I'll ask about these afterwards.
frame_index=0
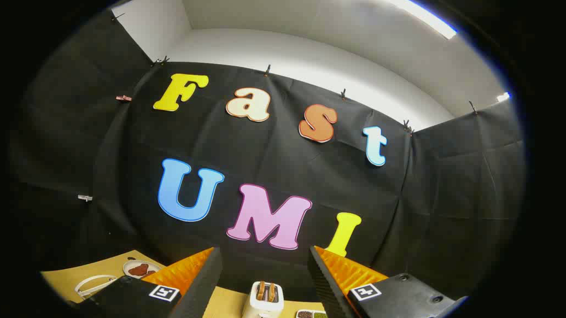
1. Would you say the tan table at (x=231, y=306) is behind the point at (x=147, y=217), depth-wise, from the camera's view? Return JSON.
{"value": false}
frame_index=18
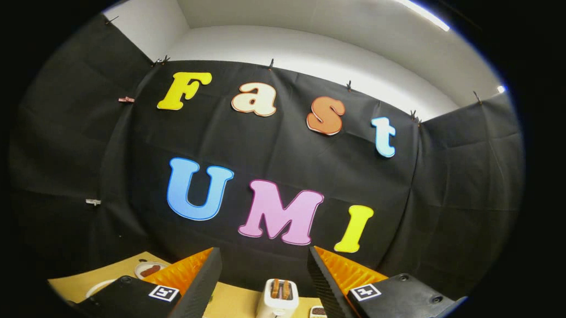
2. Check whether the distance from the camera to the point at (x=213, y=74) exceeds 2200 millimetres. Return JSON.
{"value": false}
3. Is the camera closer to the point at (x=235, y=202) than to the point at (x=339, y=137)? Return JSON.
{"value": true}
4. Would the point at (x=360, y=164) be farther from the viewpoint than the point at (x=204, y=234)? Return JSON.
{"value": true}
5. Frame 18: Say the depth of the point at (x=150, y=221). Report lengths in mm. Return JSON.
{"value_mm": 676}
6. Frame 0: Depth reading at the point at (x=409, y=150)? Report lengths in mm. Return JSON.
{"value_mm": 1048}
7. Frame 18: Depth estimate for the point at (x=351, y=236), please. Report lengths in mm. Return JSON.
{"value_mm": 786}
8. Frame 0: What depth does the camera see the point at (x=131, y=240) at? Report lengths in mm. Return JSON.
{"value_mm": 612}
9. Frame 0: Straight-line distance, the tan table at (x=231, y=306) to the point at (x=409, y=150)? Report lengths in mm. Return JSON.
{"value_mm": 1475}
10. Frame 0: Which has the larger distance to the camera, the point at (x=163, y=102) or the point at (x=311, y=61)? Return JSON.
{"value": "point at (x=311, y=61)"}
